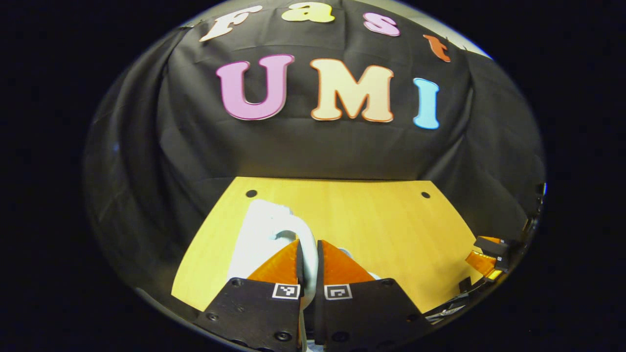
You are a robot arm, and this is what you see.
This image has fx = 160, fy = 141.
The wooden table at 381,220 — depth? approximately 19.9 in
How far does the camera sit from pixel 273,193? approximately 24.8 in
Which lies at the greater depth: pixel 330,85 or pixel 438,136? pixel 438,136
